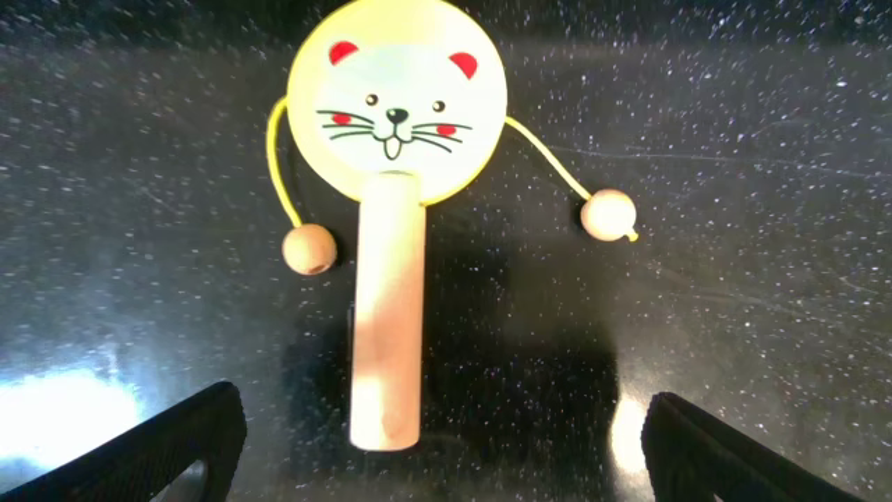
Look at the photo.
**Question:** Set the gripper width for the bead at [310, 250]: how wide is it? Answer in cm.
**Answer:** 1.2 cm.

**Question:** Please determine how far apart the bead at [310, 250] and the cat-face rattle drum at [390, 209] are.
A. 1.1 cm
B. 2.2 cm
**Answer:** B.

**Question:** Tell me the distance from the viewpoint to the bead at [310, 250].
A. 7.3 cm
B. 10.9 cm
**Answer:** B.

